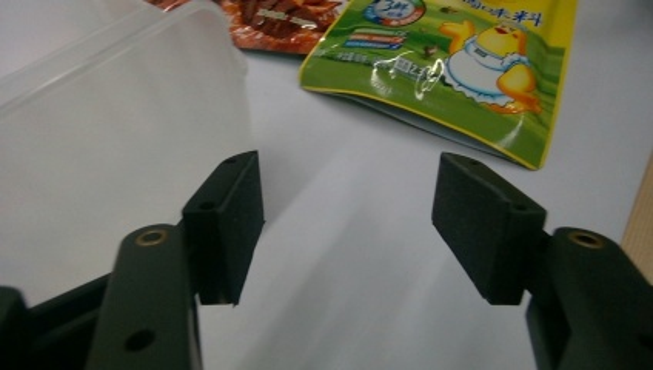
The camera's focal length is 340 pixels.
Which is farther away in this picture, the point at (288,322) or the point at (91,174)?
the point at (288,322)

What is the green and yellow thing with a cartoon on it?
A food seasoning packet

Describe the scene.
A black two-jaw gripper is open above a white surface. A translucent plastic container sits on the left, and two colourful packets lie at the top, one mostly green and one reddish-brown. A strip of light wood-coloured surface shows at the right edge.

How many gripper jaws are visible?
There are two gripper jaws visible.

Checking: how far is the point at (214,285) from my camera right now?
about 8.0 centimetres

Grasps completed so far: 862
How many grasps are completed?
862 grasps have been completed so far.

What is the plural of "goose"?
The plural of "goose" is "geese".

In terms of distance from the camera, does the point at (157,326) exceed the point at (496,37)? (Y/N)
N

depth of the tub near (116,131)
about 10.7 centimetres

